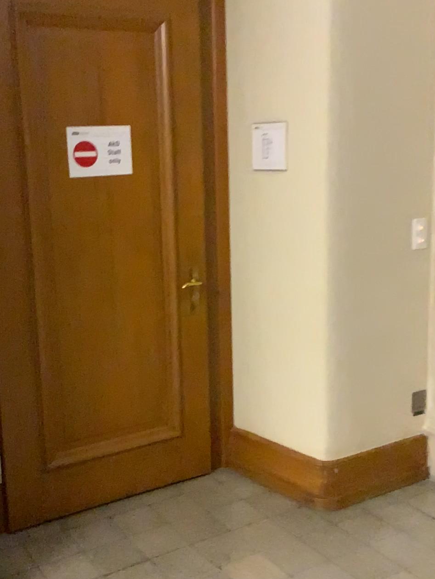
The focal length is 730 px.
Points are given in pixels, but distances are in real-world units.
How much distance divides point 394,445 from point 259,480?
67 centimetres

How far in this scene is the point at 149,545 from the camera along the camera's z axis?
306 centimetres

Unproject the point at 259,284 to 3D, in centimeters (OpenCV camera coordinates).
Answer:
(20, -2, 350)

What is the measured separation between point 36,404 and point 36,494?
0.41 meters

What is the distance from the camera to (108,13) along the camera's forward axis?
3.03 meters

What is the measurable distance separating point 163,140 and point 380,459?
1802 mm

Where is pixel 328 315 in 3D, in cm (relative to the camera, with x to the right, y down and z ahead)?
(49, 11, 324)

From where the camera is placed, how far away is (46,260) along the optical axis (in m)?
3.06

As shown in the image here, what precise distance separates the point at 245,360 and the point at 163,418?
50cm

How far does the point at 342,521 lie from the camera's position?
3250mm

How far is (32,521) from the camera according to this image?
10.5ft

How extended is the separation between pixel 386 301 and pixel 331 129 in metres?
0.85

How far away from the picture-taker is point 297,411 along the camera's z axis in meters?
3.41

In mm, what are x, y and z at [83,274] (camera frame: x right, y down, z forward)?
(-588, -68, 3190)

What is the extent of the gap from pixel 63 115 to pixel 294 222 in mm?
1095

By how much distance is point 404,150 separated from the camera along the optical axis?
3317 mm

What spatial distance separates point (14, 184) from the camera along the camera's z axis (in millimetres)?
2938

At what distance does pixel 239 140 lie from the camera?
343 cm
